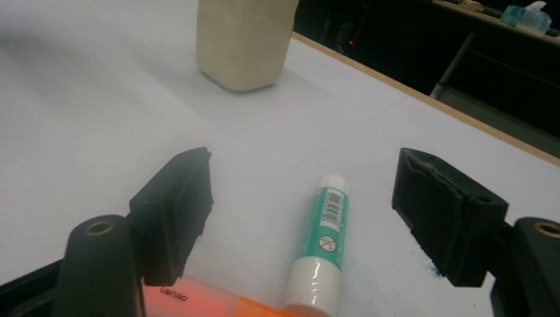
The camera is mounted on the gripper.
depth margin the spot at pixel (17, 25) over the orange highlighter at pixel (218, 300) (centimetres) = 19.0
estimated 3D distance, the spot at pixel (416, 13) to the glue stick at pixel (321, 248) (centimetres) = 167.4
3D dist the orange highlighter at pixel (218, 300) to the spot at pixel (455, 229) (centimetres) = 10.2
lens-to-glue stick at pixel (321, 248) distance (centimetres) = 14.7
viewer distance to the spot at pixel (98, 227) (centimetres) = 6.4
farther from viewpoint the spot at pixel (289, 211) vs the spot at pixel (455, 229) = spot at pixel (289, 211)
the spot at pixel (161, 54) depth estimate (centimetres) = 34.3
estimated 3D distance, the spot at pixel (17, 25) to the spot at pixel (98, 44) (centimetres) = 8.5
